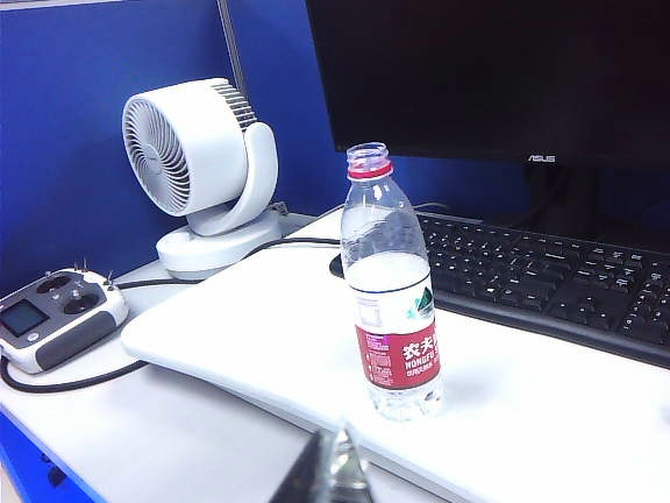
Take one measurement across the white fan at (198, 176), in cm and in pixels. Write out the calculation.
Physical size ≈ 22.3 cm
Edge pixels: (147, 193), (276, 152)
Size in the image = √((276 − 147)² + (193 − 152)²) = 135 px
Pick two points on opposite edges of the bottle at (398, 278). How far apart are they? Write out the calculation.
Physical size ≈ 5.6 cm
Edge pixels: (352, 288), (428, 273)
Size in the image = √((428 − 352)² + (288 − 273)²) = 77 px
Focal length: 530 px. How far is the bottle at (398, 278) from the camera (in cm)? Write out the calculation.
Depth = focal length × physical size / size in the image = 530 × 5.6 / 77 = 38.5 cm
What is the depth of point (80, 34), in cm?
81.6
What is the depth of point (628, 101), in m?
0.50
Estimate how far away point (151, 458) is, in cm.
49.8
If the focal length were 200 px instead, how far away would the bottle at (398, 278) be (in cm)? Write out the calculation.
Depth = focal length × physical size / size in the image = 200 × 5.6 / 77 = 14.5 cm
